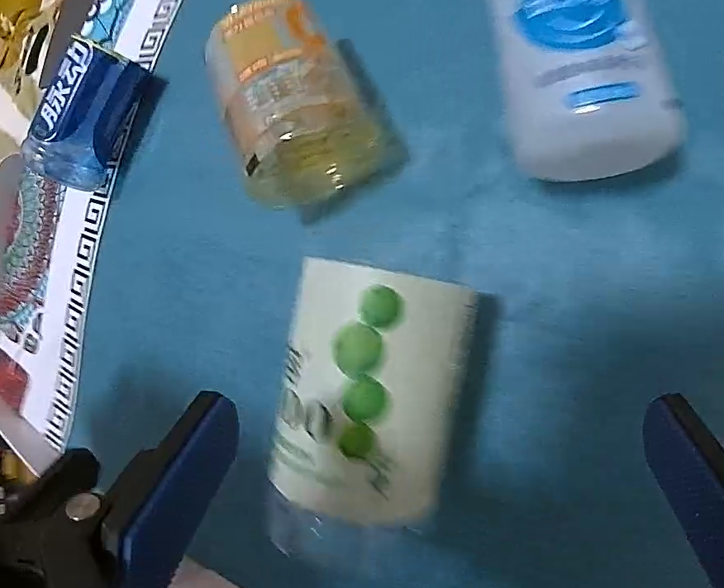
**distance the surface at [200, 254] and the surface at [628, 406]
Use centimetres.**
About 22.0 cm

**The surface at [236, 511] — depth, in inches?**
About 9.7 in

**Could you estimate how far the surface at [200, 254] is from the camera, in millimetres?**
About 265 mm

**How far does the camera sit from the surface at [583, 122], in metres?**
About 0.133 m

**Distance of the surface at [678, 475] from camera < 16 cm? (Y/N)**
Y

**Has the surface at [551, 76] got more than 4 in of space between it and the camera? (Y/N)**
Y

